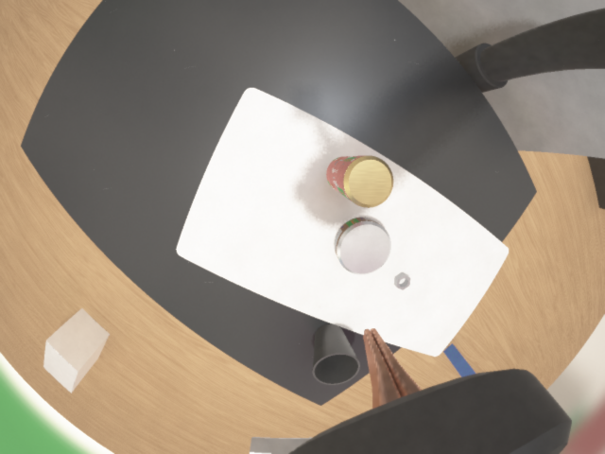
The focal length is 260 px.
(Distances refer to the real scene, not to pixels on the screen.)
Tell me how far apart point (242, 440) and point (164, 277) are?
2225 millimetres

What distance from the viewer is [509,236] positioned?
1.300 meters

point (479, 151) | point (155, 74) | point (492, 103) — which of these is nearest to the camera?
point (155, 74)

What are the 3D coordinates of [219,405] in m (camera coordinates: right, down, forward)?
(-0.618, 1.331, 1.544)

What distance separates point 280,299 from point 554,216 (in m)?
2.129

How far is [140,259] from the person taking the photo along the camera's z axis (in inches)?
15.64

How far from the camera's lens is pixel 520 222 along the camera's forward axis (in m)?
1.280

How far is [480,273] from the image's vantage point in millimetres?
436

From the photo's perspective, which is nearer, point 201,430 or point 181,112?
point 181,112

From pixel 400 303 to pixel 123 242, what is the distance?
0.518m

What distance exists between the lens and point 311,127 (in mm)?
356

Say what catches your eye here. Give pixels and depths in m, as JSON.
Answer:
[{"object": "can", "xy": [362, 246], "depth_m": 0.369}, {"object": "nut", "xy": [400, 278], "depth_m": 0.410}, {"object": "cup", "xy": [336, 364], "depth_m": 0.408}]

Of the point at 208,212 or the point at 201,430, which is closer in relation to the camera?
the point at 208,212

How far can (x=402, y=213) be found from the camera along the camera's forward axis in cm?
39.5

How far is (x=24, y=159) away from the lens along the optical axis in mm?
1002

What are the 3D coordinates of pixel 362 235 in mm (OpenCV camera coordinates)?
(86, 12, 364)

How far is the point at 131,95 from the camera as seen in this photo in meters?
0.324

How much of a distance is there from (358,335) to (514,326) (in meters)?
2.065
